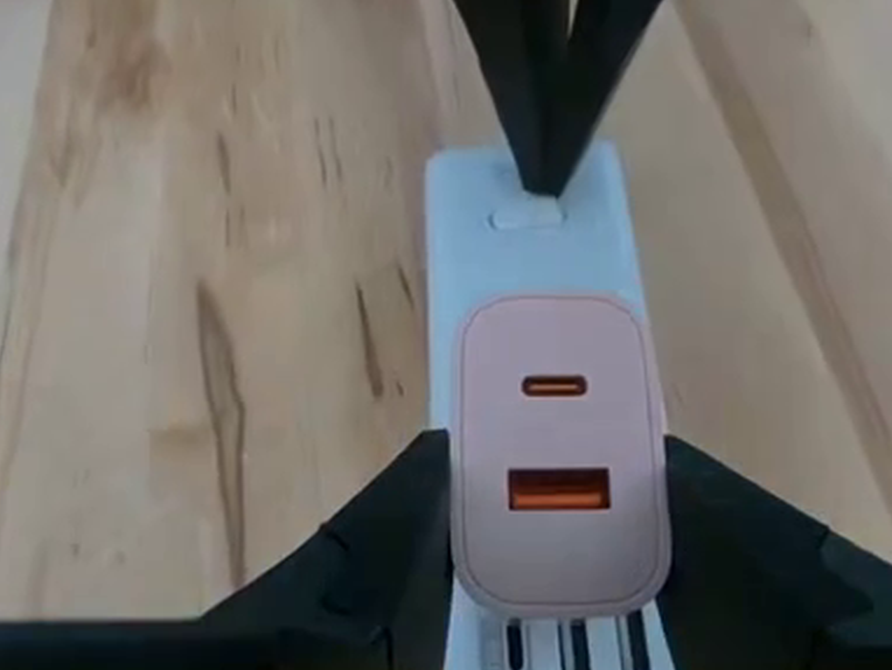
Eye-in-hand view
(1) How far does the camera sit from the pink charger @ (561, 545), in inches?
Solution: Approximately 3.5 inches.
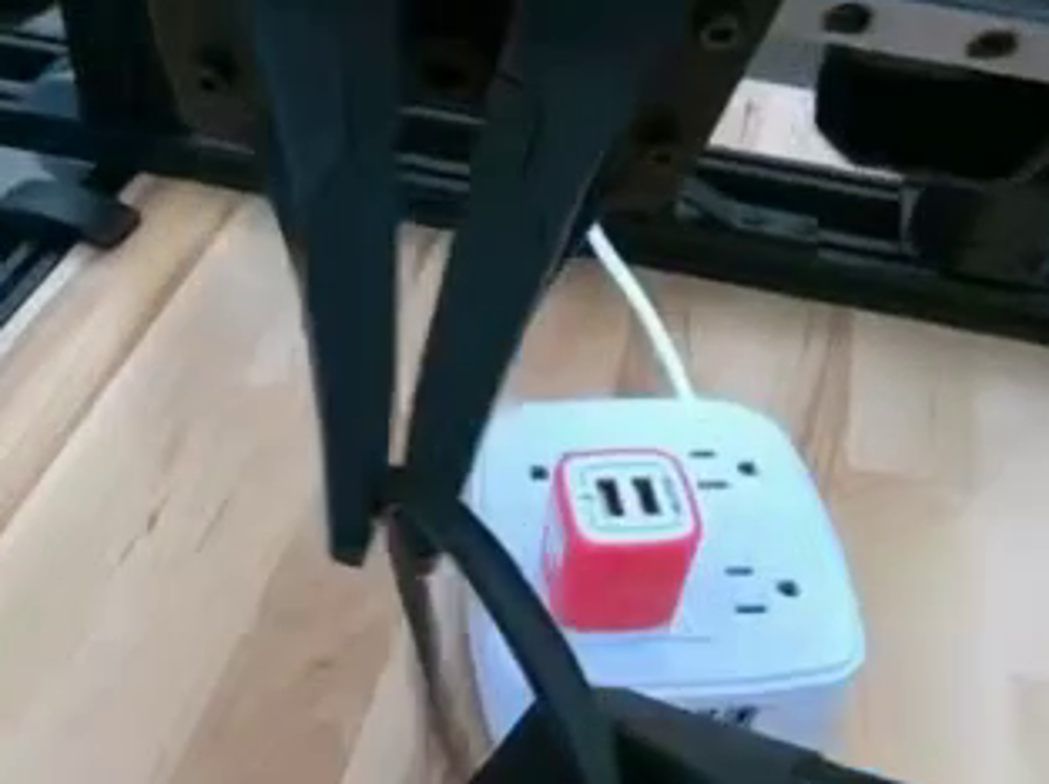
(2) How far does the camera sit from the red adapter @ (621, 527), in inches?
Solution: Approximately 10.0 inches.
